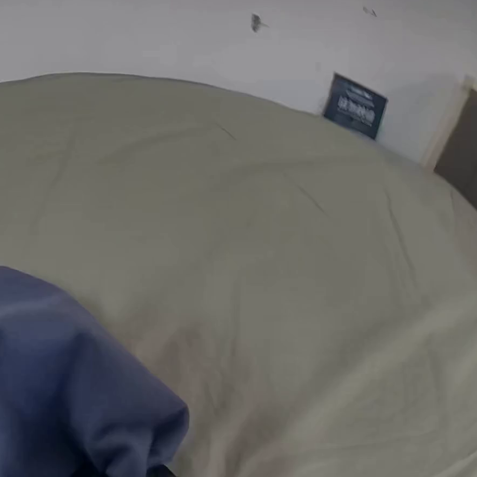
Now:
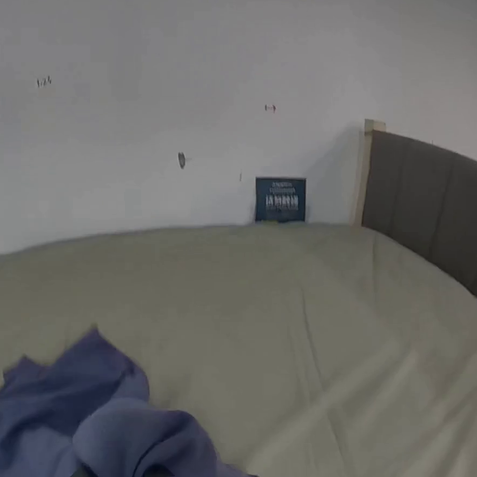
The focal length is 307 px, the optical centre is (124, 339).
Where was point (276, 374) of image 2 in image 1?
[376, 256]
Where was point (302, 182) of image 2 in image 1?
[383, 101]
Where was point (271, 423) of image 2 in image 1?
[378, 316]
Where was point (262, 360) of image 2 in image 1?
[358, 233]
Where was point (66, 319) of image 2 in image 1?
[82, 124]
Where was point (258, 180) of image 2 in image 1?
[337, 77]
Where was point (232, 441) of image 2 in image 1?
[331, 323]
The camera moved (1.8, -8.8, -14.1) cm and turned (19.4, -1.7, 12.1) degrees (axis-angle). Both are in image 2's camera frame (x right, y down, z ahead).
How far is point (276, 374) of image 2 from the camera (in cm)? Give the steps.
Match in image 1: (376, 256)
Lens distortion: too large to triangulate
Depth by eye ≈ 34.9 cm
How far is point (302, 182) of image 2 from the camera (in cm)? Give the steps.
Match in image 1: (383, 101)
Lens distortion: too large to triangulate
Depth by eye ≈ 76.2 cm
